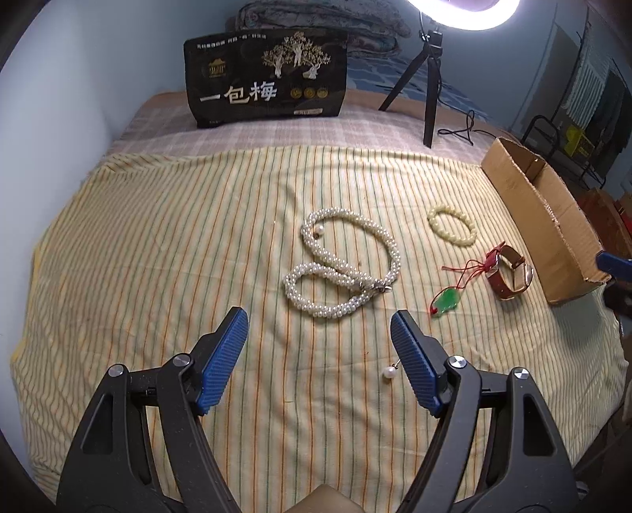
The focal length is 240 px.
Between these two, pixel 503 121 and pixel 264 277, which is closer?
pixel 264 277

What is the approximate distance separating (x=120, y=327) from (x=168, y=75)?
60.0cm

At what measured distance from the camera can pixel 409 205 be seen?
24.6 centimetres

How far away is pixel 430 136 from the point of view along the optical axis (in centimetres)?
34.1

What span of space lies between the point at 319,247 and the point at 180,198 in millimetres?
152

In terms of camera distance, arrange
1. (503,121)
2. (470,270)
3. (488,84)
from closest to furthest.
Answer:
(470,270) → (488,84) → (503,121)

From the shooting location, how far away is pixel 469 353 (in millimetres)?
159

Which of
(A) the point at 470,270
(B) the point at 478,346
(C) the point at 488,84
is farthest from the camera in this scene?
(C) the point at 488,84

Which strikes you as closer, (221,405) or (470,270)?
(221,405)

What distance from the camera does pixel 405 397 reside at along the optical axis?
142 millimetres

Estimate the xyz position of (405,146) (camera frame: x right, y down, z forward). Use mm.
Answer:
(130, -150, 317)

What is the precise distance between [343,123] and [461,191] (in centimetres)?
20.4

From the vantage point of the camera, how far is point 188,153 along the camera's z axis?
0.268m

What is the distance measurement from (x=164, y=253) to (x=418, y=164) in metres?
0.311

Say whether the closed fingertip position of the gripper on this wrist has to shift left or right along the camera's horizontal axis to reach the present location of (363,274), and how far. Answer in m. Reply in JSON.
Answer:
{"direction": "right", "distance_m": 0.037}

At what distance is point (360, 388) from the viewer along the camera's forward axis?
145mm

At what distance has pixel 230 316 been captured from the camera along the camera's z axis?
10.2 centimetres

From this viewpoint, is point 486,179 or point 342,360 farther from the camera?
point 486,179

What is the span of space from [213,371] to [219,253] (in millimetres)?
133

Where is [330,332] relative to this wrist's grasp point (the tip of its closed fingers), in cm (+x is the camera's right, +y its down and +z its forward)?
(1.0, 2.4, 3.5)

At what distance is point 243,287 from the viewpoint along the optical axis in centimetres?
17.8

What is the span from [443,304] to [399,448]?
12.2 cm

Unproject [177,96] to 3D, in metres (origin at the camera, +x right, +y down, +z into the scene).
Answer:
(-0.297, -0.327, 0.380)

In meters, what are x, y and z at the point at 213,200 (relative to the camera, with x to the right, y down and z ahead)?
(-0.102, -0.048, 0.222)

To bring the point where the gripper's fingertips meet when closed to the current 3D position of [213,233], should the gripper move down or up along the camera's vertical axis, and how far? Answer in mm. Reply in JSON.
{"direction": "up", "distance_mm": 49}

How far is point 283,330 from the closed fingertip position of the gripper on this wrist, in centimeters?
4.5

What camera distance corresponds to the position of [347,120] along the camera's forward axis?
35.3cm
